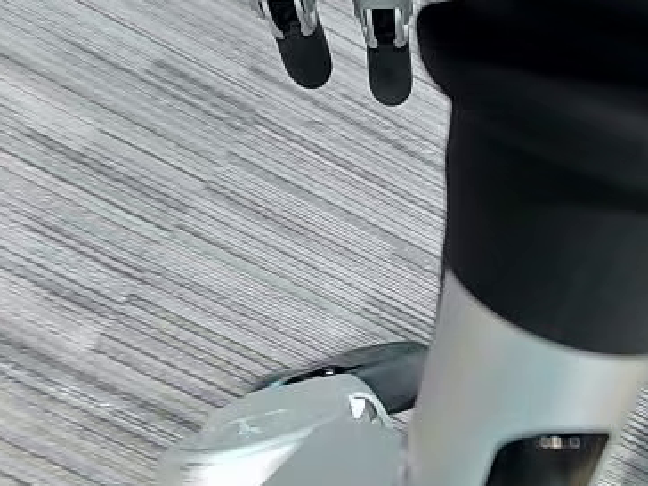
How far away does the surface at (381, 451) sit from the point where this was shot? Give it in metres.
approximately 0.173 m
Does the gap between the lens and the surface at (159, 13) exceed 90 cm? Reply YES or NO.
NO
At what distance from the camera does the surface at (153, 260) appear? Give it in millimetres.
approximately 552 mm
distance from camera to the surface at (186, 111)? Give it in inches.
approximately 22.8 in
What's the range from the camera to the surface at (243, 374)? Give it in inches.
approximately 21.0 in
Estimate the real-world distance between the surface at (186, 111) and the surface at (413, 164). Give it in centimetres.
approximately 23.3 cm
